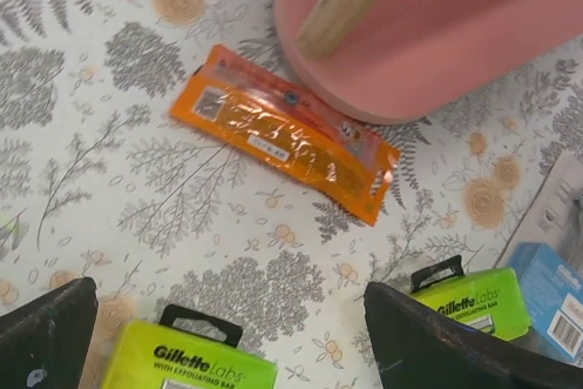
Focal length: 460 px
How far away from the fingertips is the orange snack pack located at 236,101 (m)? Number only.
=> 0.232
